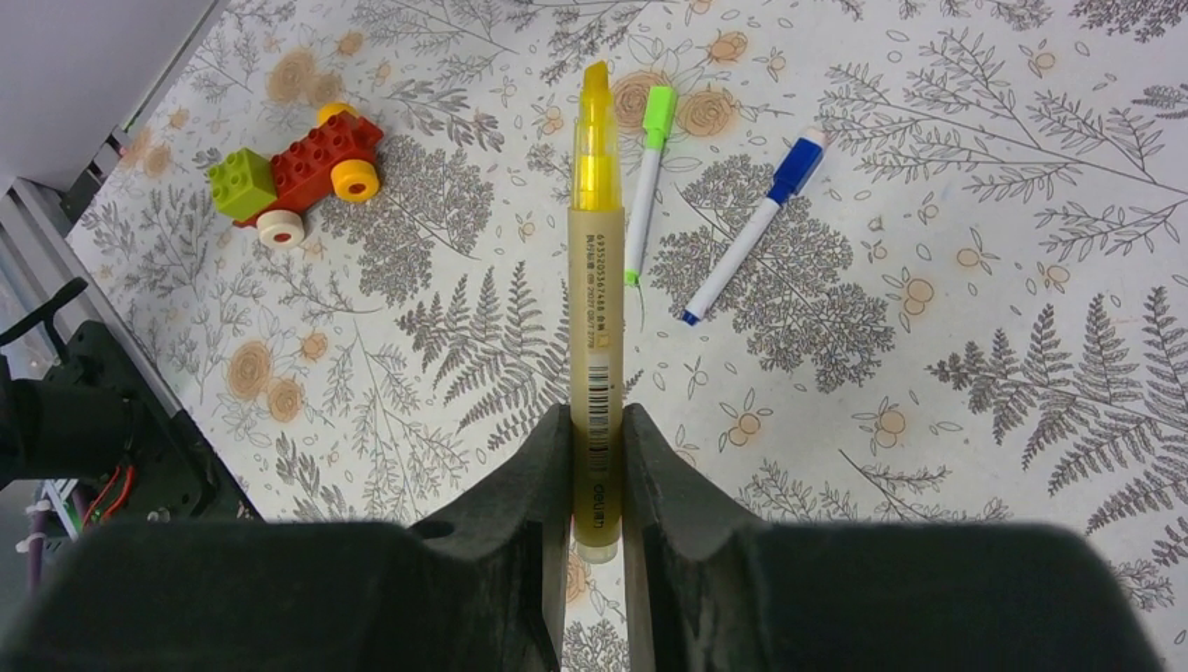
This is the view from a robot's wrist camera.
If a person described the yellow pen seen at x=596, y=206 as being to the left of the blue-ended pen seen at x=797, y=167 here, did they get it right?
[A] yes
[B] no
A
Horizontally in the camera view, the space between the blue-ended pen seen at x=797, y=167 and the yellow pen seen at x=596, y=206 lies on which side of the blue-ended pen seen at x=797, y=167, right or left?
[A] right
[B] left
B
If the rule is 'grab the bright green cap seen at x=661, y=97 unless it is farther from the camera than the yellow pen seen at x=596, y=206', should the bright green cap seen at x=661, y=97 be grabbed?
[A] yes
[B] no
B
